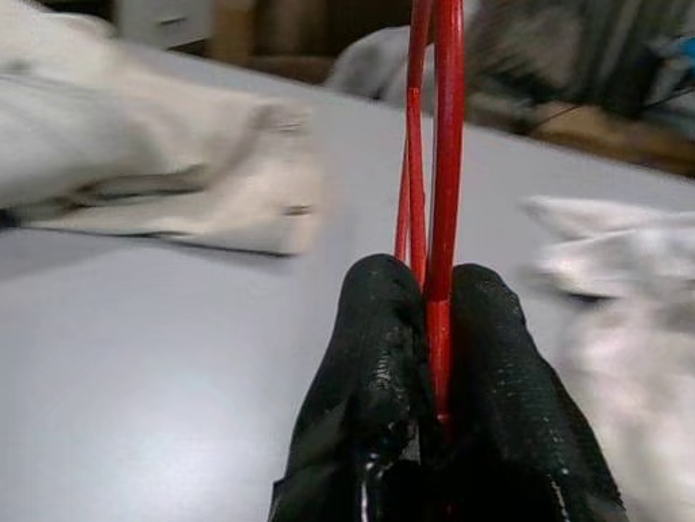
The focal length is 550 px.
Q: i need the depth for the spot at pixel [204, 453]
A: 257 millimeters
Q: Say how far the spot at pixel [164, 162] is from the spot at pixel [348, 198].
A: 160 millimeters
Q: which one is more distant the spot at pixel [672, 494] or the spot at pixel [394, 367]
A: the spot at pixel [672, 494]
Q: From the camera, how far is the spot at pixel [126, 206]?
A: 413 millimeters
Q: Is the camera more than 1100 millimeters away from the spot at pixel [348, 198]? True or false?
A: false
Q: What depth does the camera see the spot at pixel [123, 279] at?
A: 351 millimeters
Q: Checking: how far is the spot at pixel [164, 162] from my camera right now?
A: 397 millimeters
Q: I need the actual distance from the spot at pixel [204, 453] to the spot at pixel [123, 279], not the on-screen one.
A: 143 millimeters
